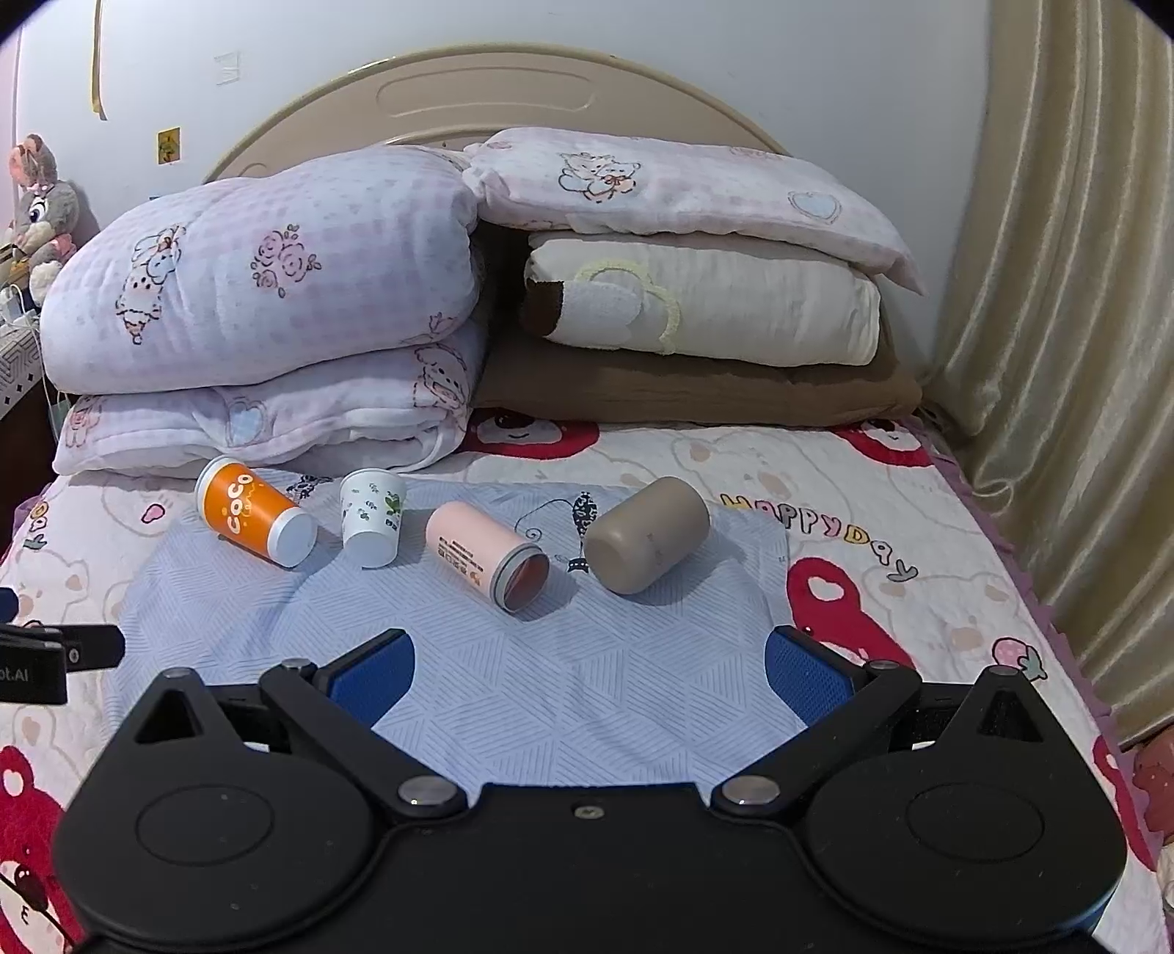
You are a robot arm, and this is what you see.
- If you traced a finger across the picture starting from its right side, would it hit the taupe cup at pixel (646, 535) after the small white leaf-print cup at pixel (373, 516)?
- no
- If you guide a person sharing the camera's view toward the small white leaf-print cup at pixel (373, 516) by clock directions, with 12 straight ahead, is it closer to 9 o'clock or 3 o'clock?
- 9 o'clock
